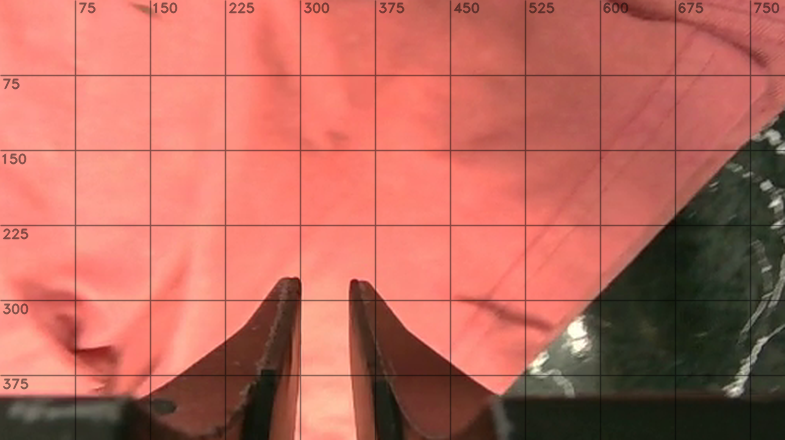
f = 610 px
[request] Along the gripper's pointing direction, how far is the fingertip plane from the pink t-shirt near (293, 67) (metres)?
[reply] 0.075
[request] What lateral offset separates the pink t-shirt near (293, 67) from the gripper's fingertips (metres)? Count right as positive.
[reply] -0.009
